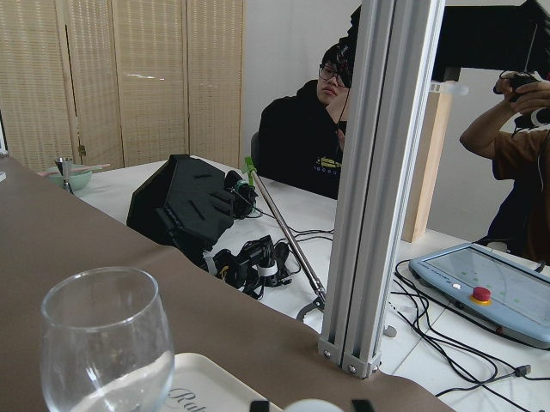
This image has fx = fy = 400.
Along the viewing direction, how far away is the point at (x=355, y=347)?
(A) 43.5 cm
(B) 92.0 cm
A
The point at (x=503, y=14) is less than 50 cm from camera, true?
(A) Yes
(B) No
B
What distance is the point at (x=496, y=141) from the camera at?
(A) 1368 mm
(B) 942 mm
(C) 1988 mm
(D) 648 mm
A
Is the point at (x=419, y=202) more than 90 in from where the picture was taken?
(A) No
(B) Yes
A
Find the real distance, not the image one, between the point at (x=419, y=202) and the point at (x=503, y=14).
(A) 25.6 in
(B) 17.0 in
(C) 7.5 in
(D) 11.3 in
B
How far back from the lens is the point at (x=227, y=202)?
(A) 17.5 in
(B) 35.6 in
B
